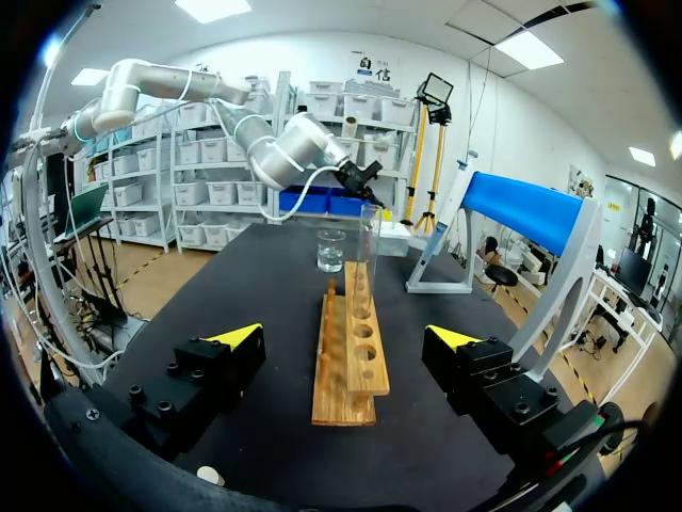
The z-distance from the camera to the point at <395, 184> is 230.9 cm.
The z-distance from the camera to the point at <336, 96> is 162.6 cm.
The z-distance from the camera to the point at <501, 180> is 26.3 cm.
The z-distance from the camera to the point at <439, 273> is 55.1 cm.
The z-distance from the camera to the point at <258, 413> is 18.9 cm.
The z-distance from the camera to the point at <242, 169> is 219.4 cm.
